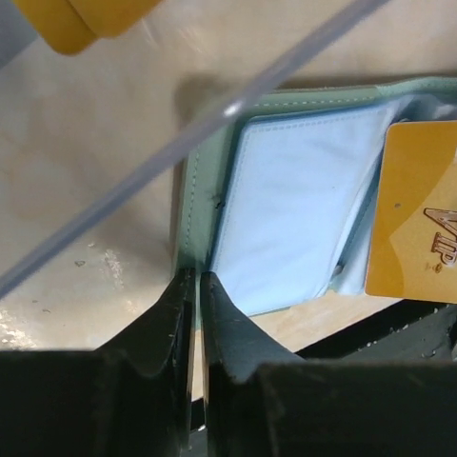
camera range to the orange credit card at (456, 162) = 14 cm
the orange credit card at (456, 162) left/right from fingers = Right by 9 cm
